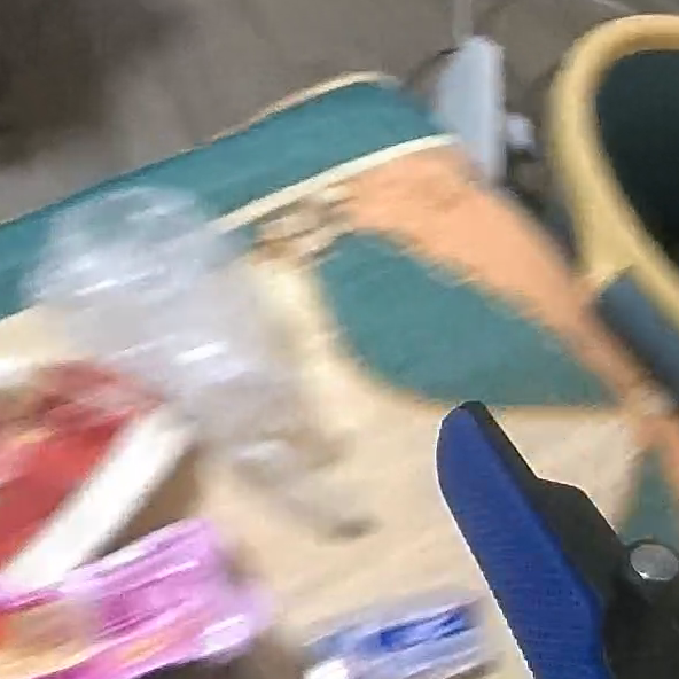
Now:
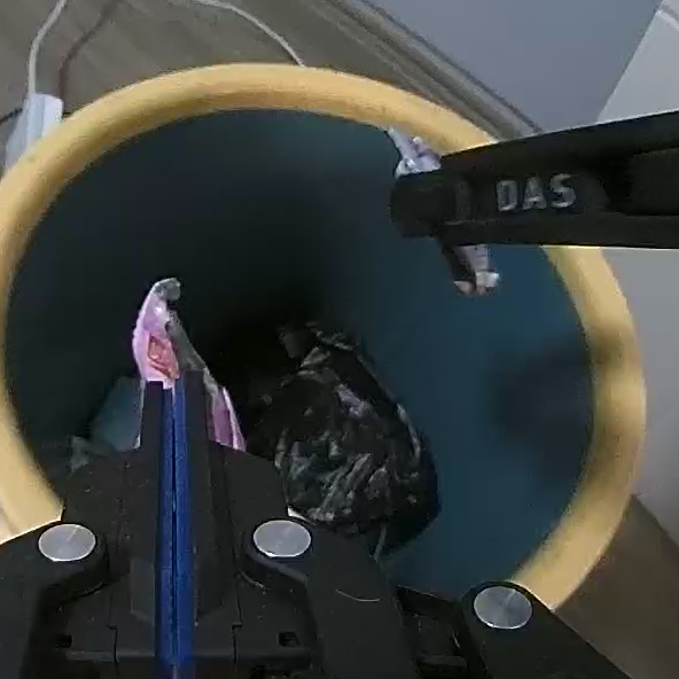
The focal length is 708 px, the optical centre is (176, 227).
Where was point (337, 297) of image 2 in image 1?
out of view
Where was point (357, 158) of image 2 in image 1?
out of view
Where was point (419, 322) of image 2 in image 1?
out of view
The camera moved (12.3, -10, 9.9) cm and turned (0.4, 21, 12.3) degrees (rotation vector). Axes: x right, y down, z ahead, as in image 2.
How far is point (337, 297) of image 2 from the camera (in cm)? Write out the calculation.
Match in image 1: out of view, so can't triangulate
Depth ≈ 40.3 cm
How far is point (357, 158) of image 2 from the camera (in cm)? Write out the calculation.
Match in image 1: out of view, so can't triangulate
Depth ≈ 33.4 cm
